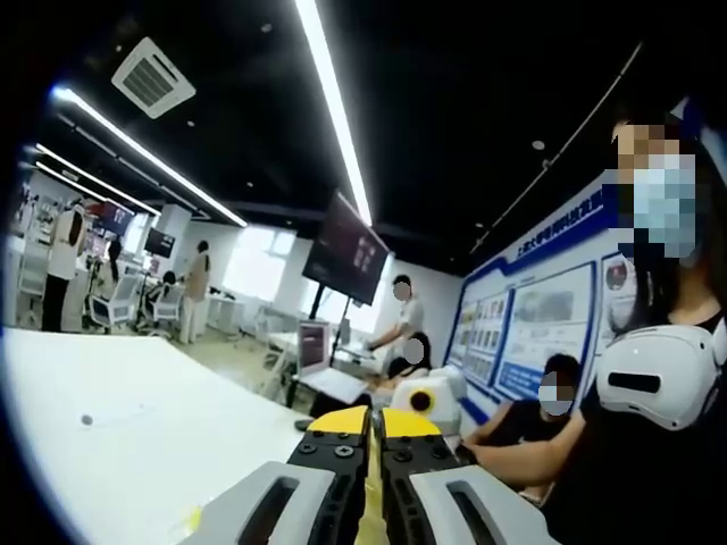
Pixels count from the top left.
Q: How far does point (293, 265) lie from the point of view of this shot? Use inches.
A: 190.2 inches
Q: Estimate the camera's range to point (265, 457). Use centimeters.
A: 47.3 centimeters
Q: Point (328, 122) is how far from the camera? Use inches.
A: 78.5 inches
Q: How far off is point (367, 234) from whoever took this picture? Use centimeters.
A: 109.6 centimeters
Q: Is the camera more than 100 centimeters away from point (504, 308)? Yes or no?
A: yes
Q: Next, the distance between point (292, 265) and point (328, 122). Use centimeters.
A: 331.4 centimeters
